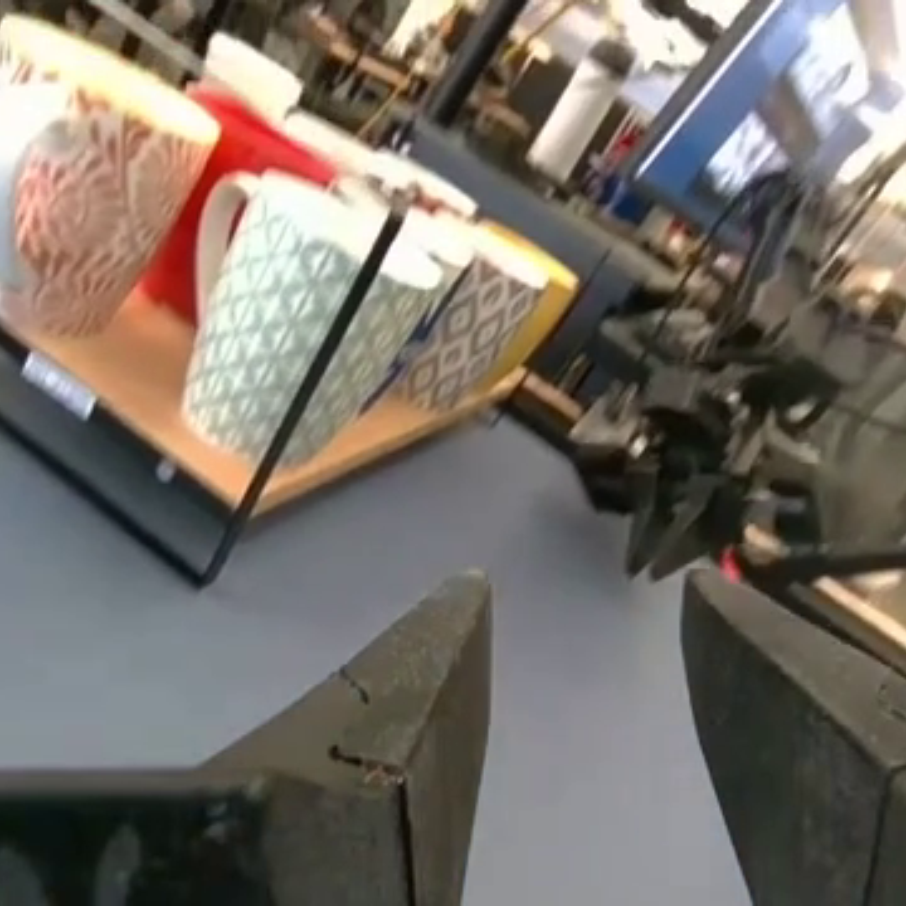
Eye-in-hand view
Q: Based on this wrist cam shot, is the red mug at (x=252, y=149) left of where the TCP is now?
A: yes
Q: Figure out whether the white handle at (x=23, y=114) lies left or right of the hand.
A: left
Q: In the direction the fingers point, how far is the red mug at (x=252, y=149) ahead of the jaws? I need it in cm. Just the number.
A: 30.9
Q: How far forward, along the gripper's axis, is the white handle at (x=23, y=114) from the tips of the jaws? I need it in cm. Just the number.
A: 22.5
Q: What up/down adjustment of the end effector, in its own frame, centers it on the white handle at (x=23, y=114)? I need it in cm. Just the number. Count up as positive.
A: 7.4
